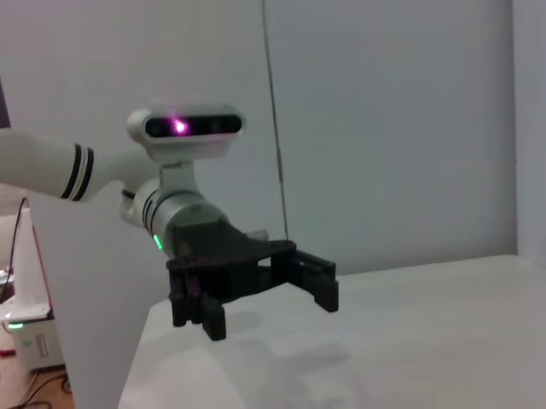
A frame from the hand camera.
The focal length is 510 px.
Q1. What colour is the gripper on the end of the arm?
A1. The gripper is black.

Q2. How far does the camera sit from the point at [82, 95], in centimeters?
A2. ~77.0 centimeters

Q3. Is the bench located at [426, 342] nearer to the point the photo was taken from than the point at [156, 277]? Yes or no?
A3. yes

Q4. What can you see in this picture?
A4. A robot arm with a camera and a dark gripper reaches over an empty white table, with pale panels behind it.

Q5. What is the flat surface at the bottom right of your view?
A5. A white tabletop.

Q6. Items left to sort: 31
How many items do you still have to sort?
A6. I still have 31 items to sort.

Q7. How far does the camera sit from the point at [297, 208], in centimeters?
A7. ~83.4 centimeters

